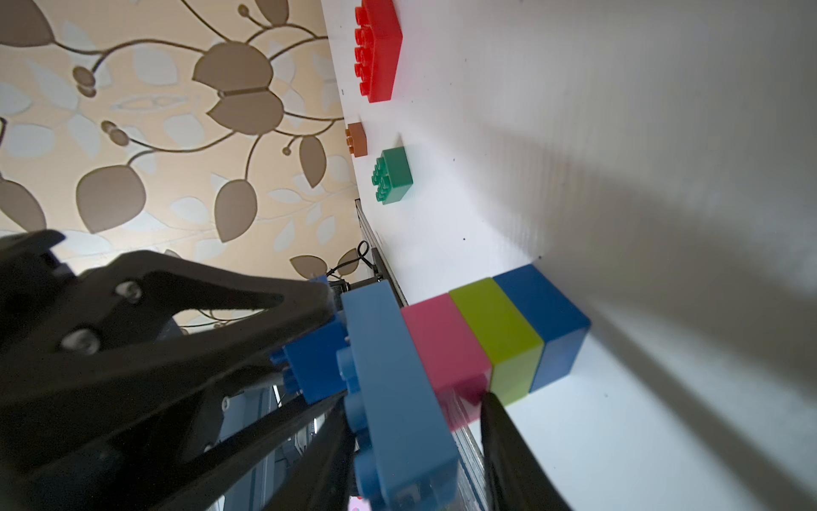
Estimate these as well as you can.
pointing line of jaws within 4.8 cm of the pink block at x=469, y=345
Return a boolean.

True

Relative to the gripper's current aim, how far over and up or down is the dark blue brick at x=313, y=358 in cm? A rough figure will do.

Left: 4 cm, up: 0 cm

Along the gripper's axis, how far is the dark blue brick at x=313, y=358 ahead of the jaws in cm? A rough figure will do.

2 cm

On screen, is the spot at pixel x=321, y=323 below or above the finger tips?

Above

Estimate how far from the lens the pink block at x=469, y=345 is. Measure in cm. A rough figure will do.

9 cm

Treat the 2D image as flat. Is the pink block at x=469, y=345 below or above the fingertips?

Above

